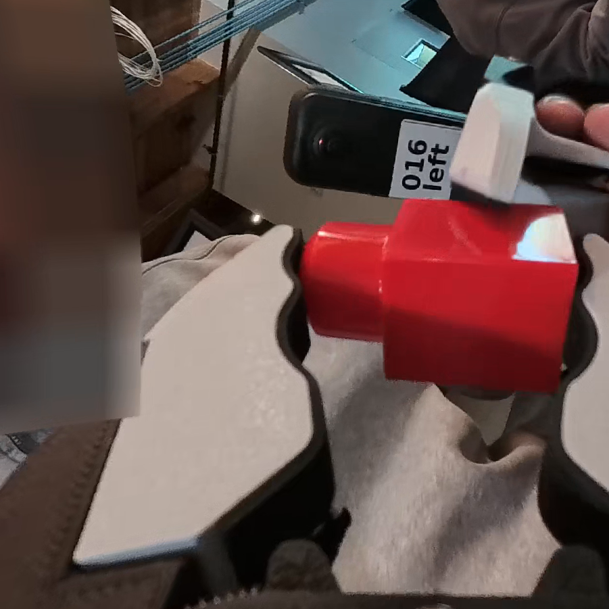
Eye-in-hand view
Relative to the camera, pixel (456, 317) sits at a depth of 4 inches.
From the lens, pixel (167, 84) is about 180 inches away.
In camera coordinates, pixel (491, 240) has a depth of 4 inches.
The straight-line distance between pixel (167, 84) and pixel (421, 394) is 184 inches.
